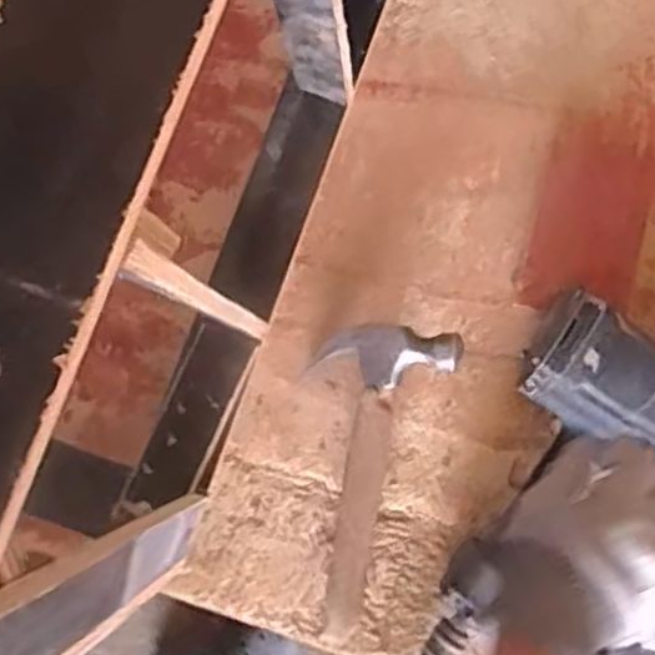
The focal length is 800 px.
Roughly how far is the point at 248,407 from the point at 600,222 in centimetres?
33.9

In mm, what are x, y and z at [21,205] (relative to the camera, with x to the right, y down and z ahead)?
(-114, -47, 309)

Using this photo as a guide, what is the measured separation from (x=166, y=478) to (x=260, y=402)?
0.094 metres

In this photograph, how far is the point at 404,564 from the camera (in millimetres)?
680

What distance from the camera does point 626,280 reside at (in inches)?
26.23

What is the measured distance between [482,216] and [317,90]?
182mm

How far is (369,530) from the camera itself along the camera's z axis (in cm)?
66.6

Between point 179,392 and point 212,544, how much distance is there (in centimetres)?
12.6

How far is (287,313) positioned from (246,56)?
0.243 m

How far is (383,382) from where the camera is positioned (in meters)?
0.635

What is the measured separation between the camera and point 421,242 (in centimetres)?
69.4

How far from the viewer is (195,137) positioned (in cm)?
72.4

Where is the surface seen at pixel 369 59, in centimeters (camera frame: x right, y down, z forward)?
(3.9, -24.5, 70.8)

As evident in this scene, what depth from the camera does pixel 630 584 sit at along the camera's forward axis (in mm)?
460

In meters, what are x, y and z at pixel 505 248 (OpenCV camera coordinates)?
(0.156, -0.069, 0.686)

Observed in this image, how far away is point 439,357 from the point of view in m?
0.614

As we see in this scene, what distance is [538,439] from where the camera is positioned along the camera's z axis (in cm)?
67.5

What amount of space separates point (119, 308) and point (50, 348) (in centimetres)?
41.4
